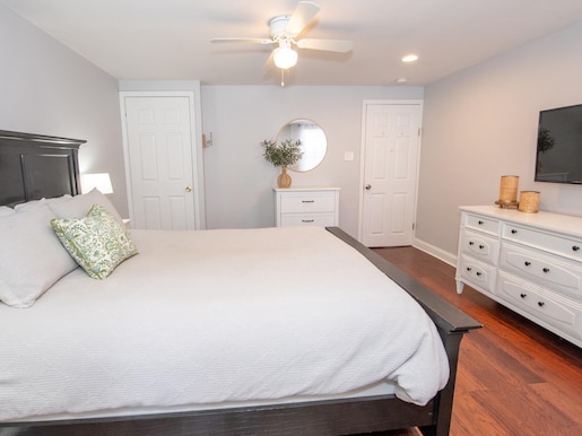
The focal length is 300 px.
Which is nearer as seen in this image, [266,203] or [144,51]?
[144,51]

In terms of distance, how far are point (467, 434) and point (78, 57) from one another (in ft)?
12.7

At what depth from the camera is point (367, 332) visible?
1247 mm

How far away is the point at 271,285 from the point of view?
1.37 m

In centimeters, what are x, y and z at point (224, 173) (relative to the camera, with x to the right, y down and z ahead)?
(-93, -62, 408)

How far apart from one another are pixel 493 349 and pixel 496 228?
0.94m

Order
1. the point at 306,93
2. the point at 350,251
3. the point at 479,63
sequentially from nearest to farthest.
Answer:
the point at 350,251 → the point at 479,63 → the point at 306,93

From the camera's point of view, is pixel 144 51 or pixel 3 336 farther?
pixel 144 51

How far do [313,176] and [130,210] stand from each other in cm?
249

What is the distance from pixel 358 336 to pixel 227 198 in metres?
3.22

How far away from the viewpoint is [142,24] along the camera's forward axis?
2069 millimetres

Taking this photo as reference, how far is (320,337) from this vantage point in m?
1.21

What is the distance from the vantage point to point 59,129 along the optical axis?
228cm

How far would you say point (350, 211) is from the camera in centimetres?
446

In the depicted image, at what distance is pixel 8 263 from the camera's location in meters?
1.12

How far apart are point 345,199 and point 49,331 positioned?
3.81 m

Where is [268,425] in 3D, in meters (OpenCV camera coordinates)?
(-0.10, 0.85, 1.26)

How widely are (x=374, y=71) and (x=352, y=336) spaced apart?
10.4ft

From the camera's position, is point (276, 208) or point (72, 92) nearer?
point (72, 92)

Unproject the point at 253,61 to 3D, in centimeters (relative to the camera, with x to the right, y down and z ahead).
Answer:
(-38, -155, 291)

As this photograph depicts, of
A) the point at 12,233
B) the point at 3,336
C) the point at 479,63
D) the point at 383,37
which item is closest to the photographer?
the point at 3,336

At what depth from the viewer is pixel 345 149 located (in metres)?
4.31

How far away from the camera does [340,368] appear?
1235 millimetres
